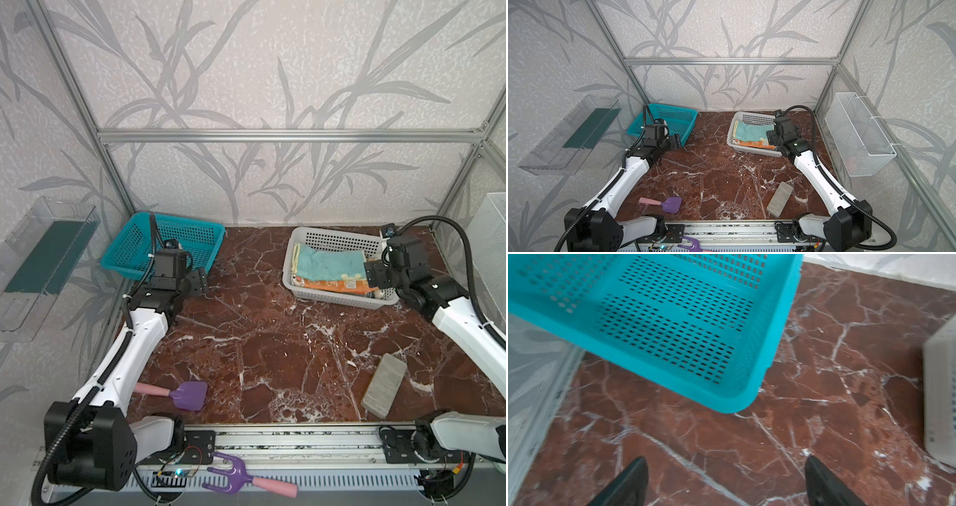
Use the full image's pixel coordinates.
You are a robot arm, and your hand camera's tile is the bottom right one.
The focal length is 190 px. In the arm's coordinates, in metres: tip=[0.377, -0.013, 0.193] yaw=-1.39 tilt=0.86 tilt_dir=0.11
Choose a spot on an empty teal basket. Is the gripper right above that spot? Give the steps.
Empty teal basket: at (778, 311)
Spot straight below the gripper: (714, 454)
Error right in the image ≈ 0.072 m
Error up in the image ≈ 0.151 m
Image right, in the arm's axes = (cos(yaw), sin(yaw)) = (cos(-1.39), sin(-1.39)) = (0.180, -0.984)
Image up, in the arm's axes = (-sin(yaw), cos(yaw)) = (0.984, 0.180)
Move = error right × image right + error up × image up = 0.072 × (0.180, -0.984) + 0.151 × (0.984, 0.180) = (0.162, -0.044) m
Target = tip + move = (0.377, -0.013) + (0.162, -0.044) = (0.539, -0.057) m
Length of the move = √(0.162² + (-0.044)²) = 0.168 m
Lined up (within 0.02 m)? 0.168 ≥ 0.02, so no
